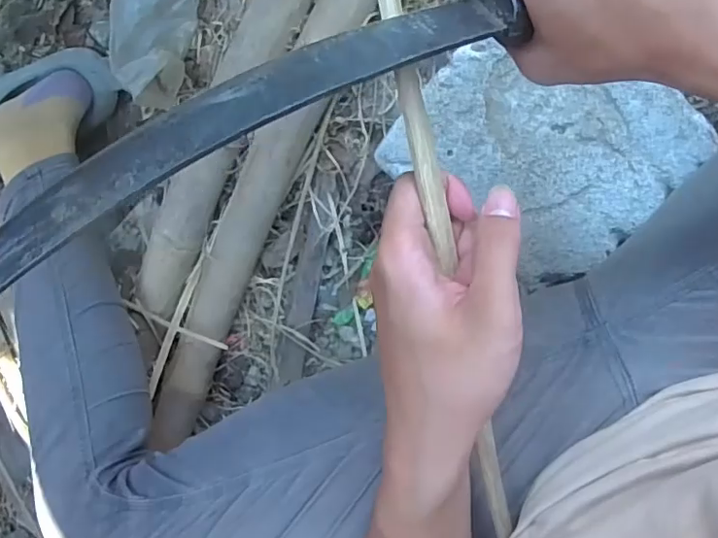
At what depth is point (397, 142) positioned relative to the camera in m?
0.435

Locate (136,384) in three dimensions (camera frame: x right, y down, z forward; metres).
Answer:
(-0.205, 0.098, 0.508)

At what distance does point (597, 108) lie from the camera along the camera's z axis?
396 millimetres

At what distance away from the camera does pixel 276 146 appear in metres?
0.504

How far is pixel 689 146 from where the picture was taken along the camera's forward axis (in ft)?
1.265

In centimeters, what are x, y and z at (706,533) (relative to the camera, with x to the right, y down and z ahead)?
(13.5, 10.5, 19.0)

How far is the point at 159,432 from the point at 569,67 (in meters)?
0.550

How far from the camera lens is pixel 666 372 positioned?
30.1 centimetres

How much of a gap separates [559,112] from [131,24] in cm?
40.6

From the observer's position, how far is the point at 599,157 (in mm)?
405

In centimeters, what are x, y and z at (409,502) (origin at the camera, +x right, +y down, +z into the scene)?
(2.2, 11.0, 26.8)

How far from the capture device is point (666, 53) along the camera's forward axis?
224mm

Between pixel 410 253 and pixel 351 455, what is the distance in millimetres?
163

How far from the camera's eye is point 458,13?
0.250 metres

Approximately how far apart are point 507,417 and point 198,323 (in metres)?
0.339

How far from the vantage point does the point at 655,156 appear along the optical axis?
1.302 ft
